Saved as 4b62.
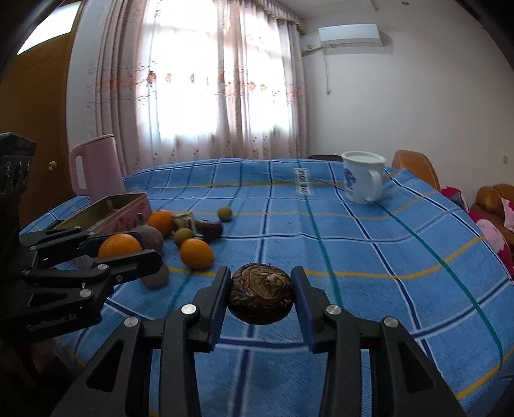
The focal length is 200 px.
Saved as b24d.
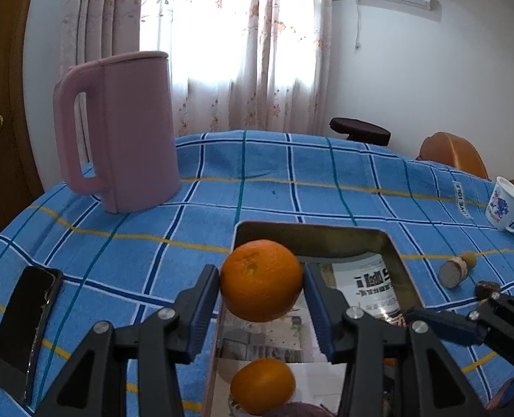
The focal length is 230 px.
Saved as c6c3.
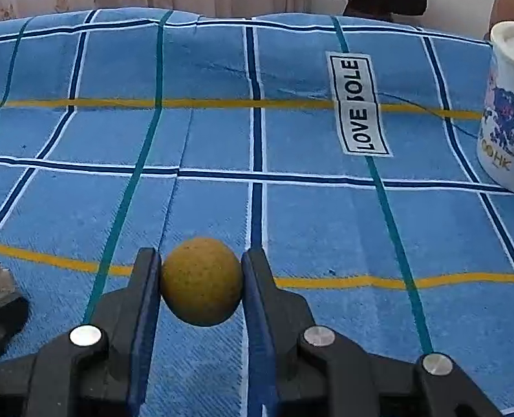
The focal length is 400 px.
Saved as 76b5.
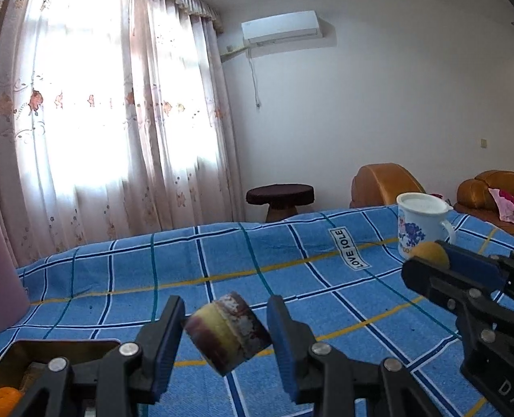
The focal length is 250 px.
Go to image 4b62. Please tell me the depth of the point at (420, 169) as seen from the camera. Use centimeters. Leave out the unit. 90.7
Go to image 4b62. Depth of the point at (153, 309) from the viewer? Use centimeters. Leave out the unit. 15.4
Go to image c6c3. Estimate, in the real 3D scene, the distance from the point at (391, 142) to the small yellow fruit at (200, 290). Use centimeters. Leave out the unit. 21.5
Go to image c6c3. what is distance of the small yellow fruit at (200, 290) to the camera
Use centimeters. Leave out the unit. 10.9
